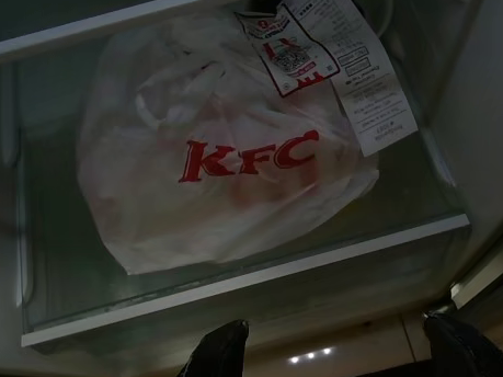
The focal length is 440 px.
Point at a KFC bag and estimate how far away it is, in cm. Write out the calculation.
Pixel: (203, 167)
Edge pixels: (79, 178), (336, 96)
Size in pixels = √((336 - 79)² + (178 - 96)²) = 270 px
True size ≈ 20.4 cm
Depth = focal length · true size / size in pixels = 440 · 20.4 / 270 = 33.2 cm
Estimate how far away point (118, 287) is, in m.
0.41
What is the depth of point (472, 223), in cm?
38.9
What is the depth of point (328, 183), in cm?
36.0
